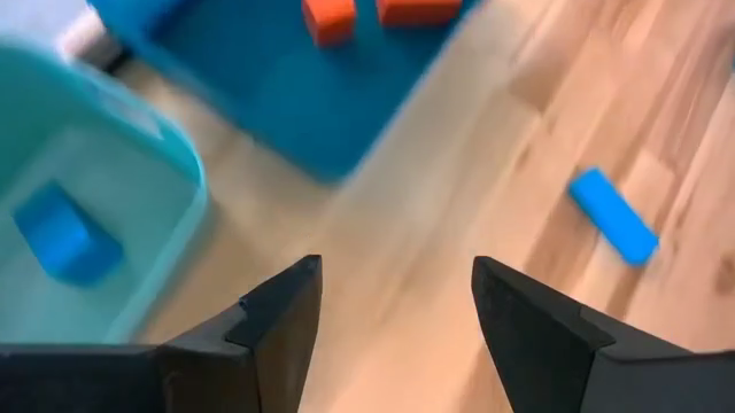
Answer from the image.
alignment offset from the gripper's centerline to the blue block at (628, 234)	18 centimeters right and 6 centimeters down.
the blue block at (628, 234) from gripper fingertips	25 centimeters.
